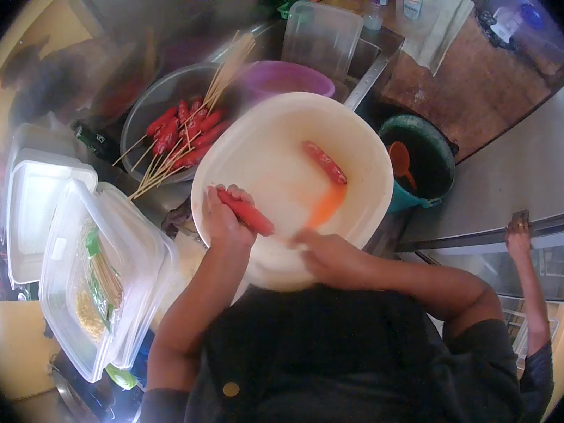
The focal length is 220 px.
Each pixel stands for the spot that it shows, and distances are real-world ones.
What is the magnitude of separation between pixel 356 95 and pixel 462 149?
84.0 centimetres

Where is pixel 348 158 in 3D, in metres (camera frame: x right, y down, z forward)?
(0.136, -0.108, 0.423)

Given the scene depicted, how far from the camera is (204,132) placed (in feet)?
1.429

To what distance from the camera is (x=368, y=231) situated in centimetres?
34.9

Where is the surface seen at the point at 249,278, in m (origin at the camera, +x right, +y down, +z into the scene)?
(-0.052, 0.109, 0.339)

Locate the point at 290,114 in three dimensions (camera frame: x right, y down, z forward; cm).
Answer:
(1.6, -18.8, 39.2)

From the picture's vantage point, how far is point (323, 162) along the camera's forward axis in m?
0.442

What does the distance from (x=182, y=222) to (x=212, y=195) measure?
161 millimetres

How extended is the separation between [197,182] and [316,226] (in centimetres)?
24.7

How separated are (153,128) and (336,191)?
0.462 metres

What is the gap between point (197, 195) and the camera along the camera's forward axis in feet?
1.144

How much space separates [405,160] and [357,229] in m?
0.856

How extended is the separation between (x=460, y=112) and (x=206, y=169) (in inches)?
42.86

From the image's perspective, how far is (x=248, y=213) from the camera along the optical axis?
0.322 meters

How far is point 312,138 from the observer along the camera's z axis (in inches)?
17.16

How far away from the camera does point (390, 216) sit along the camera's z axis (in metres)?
1.223

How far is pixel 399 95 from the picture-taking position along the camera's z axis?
33.11 inches

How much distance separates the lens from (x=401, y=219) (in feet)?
3.947
